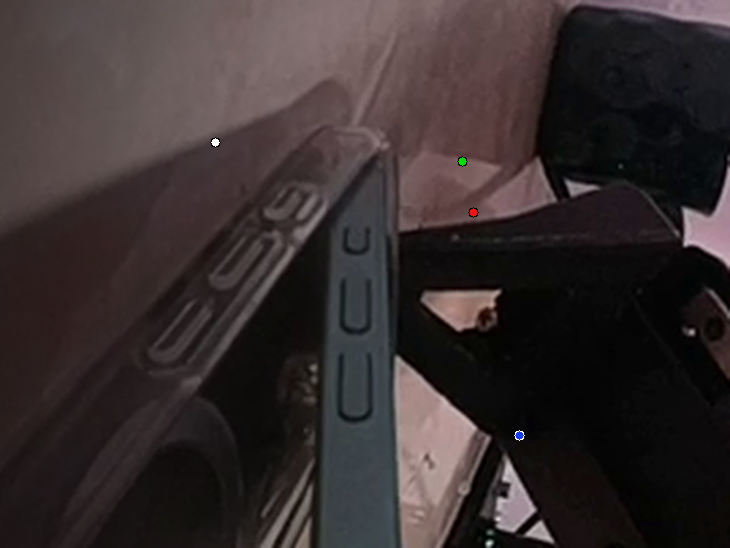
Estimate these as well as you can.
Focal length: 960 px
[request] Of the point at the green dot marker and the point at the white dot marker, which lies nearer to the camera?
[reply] The point at the white dot marker.
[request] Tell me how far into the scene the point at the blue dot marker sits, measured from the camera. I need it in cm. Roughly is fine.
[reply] 22 cm.
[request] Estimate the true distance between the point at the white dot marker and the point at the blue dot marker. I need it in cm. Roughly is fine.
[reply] 13 cm.
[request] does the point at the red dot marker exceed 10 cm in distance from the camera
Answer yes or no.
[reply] Yes.
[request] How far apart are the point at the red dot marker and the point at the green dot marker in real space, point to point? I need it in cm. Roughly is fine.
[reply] 3 cm.
